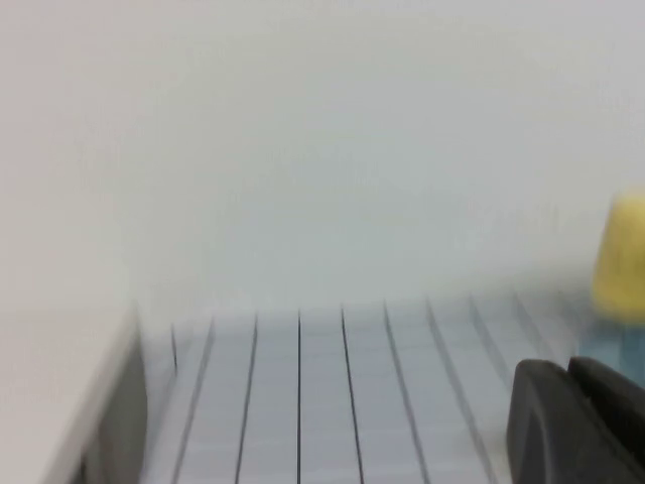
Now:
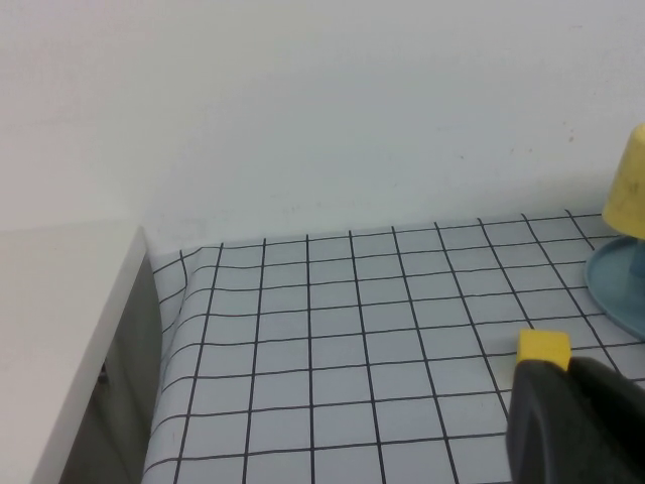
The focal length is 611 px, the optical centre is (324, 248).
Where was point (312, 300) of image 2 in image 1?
[303, 372]
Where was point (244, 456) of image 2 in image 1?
out of view
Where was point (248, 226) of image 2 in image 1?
[241, 302]
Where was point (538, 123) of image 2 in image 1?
[522, 202]
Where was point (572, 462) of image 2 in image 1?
on the gripper
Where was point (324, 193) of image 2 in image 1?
[316, 269]
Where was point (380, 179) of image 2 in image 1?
[372, 256]
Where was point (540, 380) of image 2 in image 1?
on the gripper
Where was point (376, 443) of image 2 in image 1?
out of view
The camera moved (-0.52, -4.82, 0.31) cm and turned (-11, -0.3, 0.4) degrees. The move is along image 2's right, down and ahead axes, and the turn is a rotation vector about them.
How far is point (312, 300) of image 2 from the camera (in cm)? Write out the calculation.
Match in image 1: (303, 372)
Lens distortion: small
Corrected for the turn = (303, 372) rotated by (11, 0.3, -0.4) degrees = (307, 253)
Disparity in y = 253 - 300 = -47 px
Pixels from centre = 253 - 248 = 5 px
Depth = (focal length × move down - pixels from centre × move ahead) / disparity = (611 × (-4.82) - 5 × 0.31) / (-47) = (-2945.02 - 1.55) / (-47) = -2946.57 / (-47) = 62.7 cm
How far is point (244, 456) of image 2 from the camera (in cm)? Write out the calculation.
Match in image 1: out of view, so can't triangulate
Estimated depth ≈ 46.4 cm
